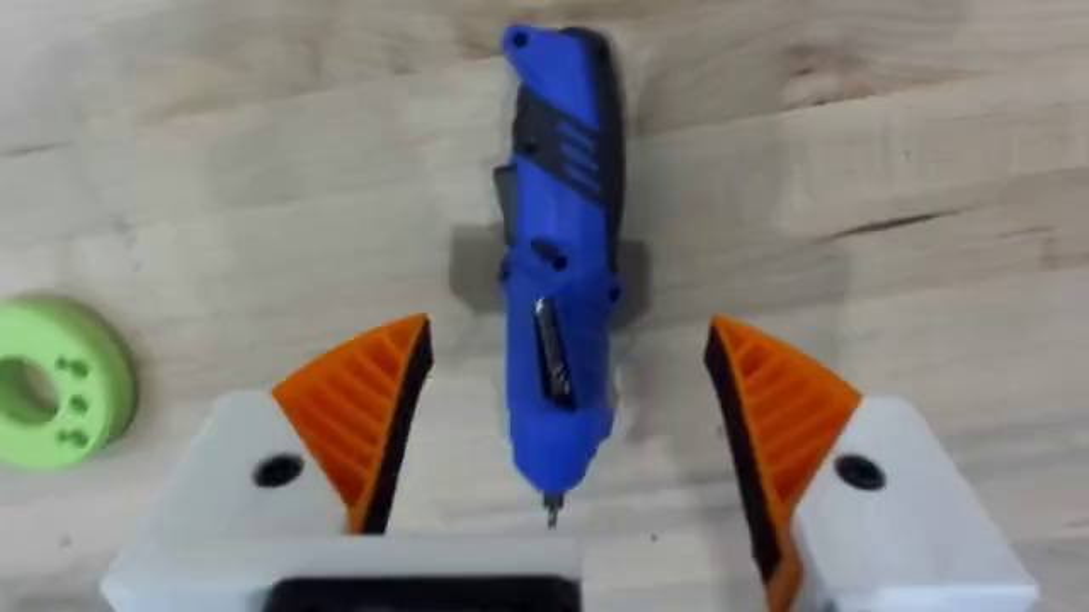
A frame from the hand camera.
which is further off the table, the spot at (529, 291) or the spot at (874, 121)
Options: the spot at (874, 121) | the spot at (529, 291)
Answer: the spot at (529, 291)
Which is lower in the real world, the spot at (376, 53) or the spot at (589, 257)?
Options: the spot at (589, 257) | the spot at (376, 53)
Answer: the spot at (376, 53)
